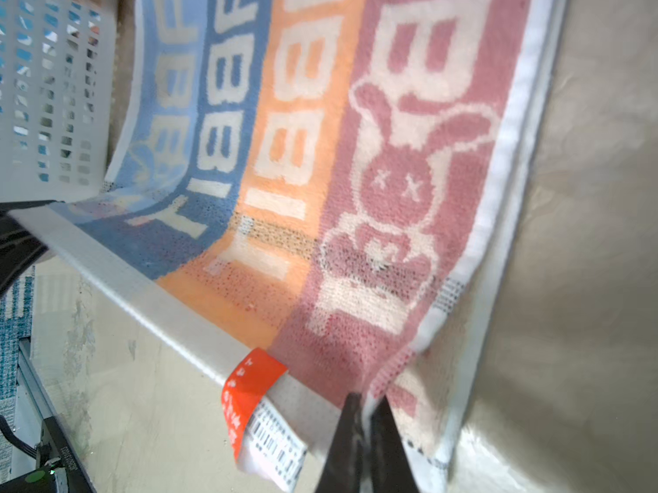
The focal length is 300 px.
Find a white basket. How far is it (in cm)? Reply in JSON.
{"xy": [33, 37], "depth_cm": 22.5}
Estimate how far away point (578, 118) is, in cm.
9.1
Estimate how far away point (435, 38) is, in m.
0.106
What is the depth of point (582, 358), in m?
0.091
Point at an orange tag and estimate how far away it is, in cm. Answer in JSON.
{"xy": [255, 375], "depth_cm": 10.8}
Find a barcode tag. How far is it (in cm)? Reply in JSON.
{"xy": [272, 444], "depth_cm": 9.6}
